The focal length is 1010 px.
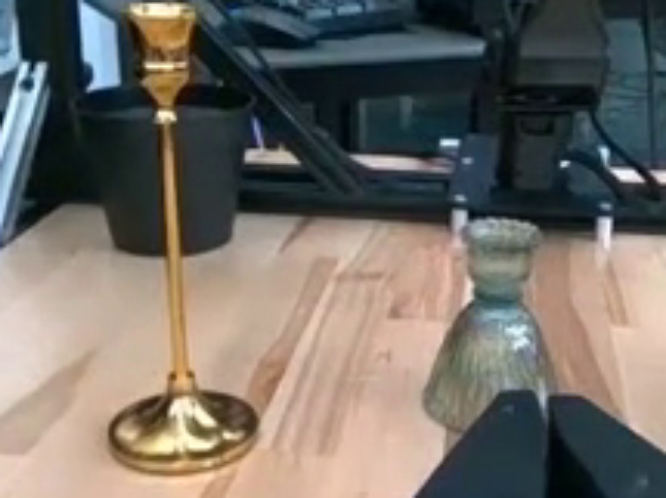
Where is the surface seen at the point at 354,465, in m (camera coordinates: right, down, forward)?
(0.011, 0.097, 0.452)

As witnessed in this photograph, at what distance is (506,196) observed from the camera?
29.79 inches

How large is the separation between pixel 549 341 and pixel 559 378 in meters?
0.045

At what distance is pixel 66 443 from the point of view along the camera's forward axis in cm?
47.6

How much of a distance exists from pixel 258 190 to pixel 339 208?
0.211 feet

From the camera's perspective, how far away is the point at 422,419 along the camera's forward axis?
19.25 inches

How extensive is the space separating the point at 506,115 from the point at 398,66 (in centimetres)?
43.4

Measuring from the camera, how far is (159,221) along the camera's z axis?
695 mm

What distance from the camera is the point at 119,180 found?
2.287 ft

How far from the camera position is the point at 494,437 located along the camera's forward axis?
9.0cm

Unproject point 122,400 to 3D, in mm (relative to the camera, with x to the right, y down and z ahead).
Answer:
(-102, 75, 513)

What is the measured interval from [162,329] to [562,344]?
23.0 centimetres

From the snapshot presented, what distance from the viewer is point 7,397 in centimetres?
52.0

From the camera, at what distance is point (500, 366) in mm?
477

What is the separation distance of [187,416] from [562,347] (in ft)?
0.712

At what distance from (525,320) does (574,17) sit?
27.2cm

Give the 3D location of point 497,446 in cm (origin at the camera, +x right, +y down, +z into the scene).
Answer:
(1.5, 1.7, 8.7)

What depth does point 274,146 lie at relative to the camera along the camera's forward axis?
83.9 centimetres
